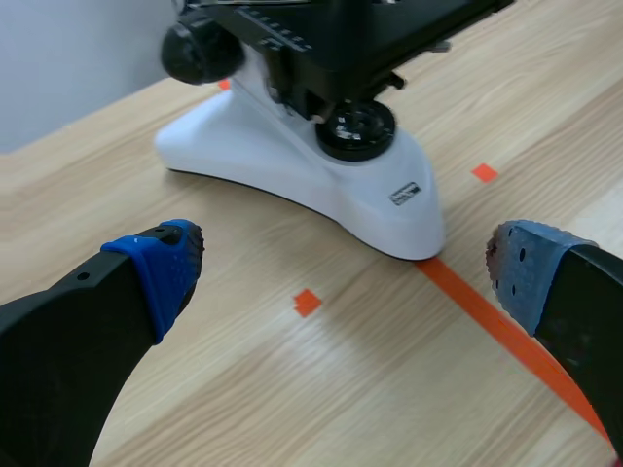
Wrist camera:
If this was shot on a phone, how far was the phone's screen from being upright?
about 55 deg
